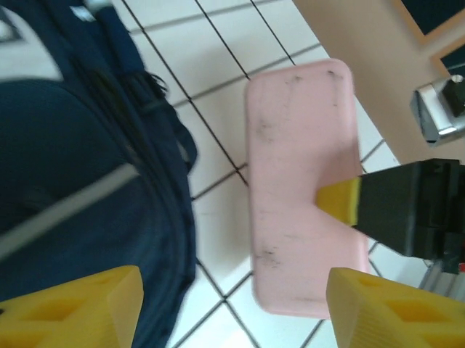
1. How far off are the gripper fingertips from the large dark navy fabric backpack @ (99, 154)?
The gap from the gripper tips to the large dark navy fabric backpack is around 135 millimeters.
2. Before grasping the pink pencil case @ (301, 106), what lateral and vertical alignment move is needed?
The lateral and vertical move bringing the gripper in line with the pink pencil case is 56 millimeters to the right and 17 millimeters up.
